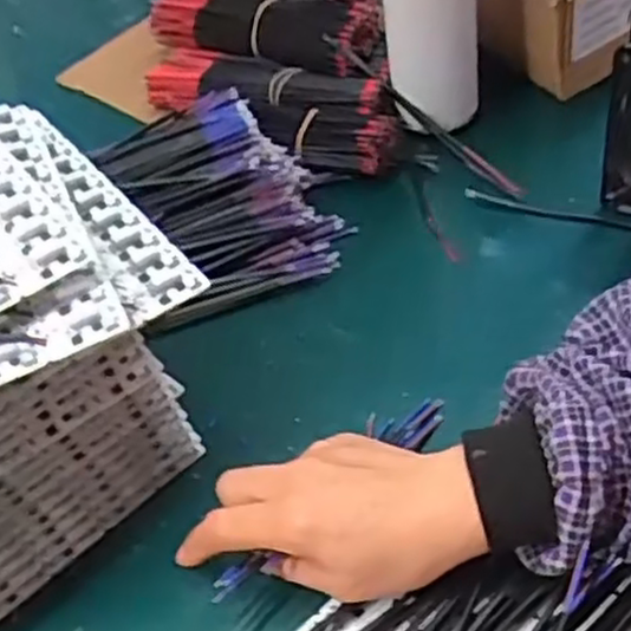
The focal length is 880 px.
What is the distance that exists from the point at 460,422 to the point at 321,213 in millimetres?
194

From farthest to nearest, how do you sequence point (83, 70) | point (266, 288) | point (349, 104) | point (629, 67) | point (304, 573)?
point (83, 70) > point (349, 104) > point (266, 288) > point (629, 67) > point (304, 573)

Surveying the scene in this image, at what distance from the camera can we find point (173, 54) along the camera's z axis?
0.758 metres

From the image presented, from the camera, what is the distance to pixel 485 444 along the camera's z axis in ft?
1.294

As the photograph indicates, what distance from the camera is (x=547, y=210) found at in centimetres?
59.3

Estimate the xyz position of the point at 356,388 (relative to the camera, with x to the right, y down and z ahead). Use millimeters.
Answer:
(24, 43, 518)

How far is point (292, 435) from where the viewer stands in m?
0.502

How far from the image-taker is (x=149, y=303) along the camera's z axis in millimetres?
404

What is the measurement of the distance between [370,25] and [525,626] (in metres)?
0.481

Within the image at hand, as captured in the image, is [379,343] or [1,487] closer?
[1,487]

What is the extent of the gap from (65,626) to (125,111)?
451 millimetres

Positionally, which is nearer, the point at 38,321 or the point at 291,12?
the point at 38,321

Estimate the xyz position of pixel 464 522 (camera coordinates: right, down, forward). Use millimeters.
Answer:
(66, 92, 378)

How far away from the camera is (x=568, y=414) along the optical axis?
36.6cm

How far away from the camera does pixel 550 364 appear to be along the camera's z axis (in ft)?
1.355

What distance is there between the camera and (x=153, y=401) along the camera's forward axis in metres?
0.452

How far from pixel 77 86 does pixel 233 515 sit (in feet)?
1.579

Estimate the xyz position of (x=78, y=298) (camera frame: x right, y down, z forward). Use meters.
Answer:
(-0.100, -0.006, 0.384)

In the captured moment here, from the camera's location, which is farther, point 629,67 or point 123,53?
point 123,53

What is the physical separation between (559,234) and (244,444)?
250 mm

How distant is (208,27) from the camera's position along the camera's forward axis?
748 millimetres

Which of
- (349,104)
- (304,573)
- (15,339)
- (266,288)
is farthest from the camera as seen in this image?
(349,104)

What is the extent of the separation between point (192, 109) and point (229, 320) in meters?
0.206
